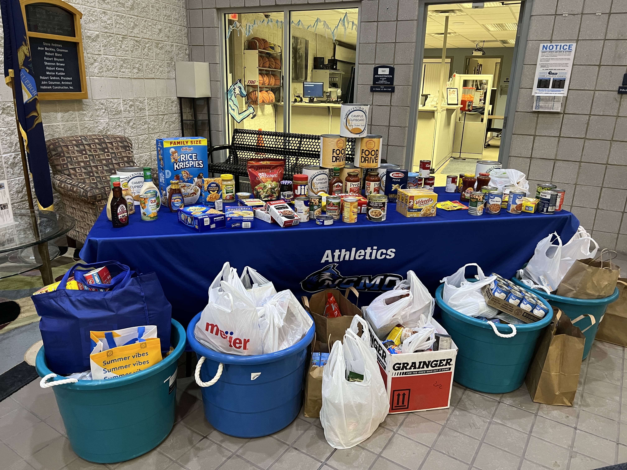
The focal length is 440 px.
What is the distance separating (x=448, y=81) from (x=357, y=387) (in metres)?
9.35

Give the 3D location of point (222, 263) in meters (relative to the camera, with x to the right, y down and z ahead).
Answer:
(-0.46, 0.14, 2.24)

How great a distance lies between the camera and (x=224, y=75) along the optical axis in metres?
5.38

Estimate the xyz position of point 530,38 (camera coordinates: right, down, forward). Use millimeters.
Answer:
(1959, -1776, 4004)

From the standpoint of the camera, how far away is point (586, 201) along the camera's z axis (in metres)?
4.18

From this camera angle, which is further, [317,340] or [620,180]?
[620,180]

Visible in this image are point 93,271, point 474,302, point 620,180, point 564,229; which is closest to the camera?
point 93,271

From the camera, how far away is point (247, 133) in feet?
15.9

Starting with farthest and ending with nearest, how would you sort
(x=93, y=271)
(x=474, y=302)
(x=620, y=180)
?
1. (x=620, y=180)
2. (x=474, y=302)
3. (x=93, y=271)

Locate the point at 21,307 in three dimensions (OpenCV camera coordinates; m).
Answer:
(-2.02, 0.50, 3.06)

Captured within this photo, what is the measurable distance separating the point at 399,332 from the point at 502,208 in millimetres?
1132

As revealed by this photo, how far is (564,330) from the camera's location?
7.34ft

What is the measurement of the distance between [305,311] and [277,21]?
4.17m

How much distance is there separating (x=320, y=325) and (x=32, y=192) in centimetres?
312

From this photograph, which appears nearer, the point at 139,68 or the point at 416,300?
the point at 416,300

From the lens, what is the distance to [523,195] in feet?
8.74

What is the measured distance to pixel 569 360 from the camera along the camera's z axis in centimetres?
215

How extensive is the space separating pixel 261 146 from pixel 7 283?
2.63 metres

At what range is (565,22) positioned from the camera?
3.87m

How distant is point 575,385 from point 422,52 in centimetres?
353

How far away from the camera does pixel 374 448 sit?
1.94 m

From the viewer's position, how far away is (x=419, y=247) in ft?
8.17

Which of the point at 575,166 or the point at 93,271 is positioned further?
the point at 575,166
